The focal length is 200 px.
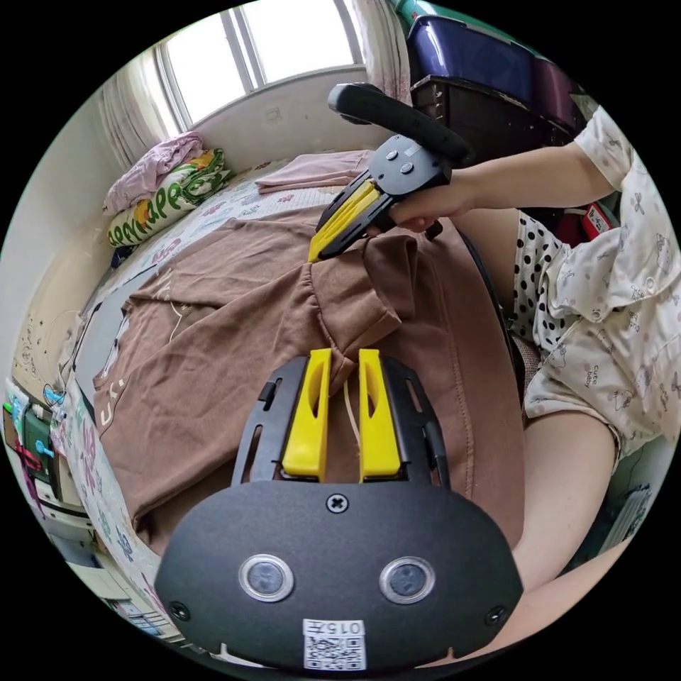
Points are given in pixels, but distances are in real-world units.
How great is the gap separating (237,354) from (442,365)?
1.019ft

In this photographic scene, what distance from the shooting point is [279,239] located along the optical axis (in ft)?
1.398

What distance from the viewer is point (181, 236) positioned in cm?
79.7

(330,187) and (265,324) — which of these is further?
(330,187)

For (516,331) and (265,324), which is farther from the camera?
(516,331)

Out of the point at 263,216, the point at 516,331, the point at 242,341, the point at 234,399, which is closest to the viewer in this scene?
the point at 234,399

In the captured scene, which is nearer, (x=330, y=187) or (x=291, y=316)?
(x=291, y=316)

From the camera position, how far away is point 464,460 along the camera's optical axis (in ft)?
0.582

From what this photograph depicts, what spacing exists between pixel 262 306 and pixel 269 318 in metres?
0.031

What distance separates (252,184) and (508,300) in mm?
1613

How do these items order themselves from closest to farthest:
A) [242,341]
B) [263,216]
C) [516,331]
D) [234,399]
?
[234,399] < [242,341] < [516,331] < [263,216]

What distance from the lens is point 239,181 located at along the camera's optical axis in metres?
1.252

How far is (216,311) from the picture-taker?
13.37 inches

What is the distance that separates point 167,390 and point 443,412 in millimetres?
435

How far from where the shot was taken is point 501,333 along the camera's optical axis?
0.785 ft

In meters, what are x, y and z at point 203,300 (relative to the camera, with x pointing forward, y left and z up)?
(0.387, 0.322, 0.110)

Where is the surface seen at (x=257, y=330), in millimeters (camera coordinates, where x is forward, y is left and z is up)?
(321, 144, 31)

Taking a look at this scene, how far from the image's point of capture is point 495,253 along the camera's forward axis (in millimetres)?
383

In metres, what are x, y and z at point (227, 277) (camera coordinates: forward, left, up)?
(0.406, 0.271, 0.165)

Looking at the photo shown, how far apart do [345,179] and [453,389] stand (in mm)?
844

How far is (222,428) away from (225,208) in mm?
1169

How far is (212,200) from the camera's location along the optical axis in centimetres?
111.6

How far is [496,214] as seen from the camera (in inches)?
13.35
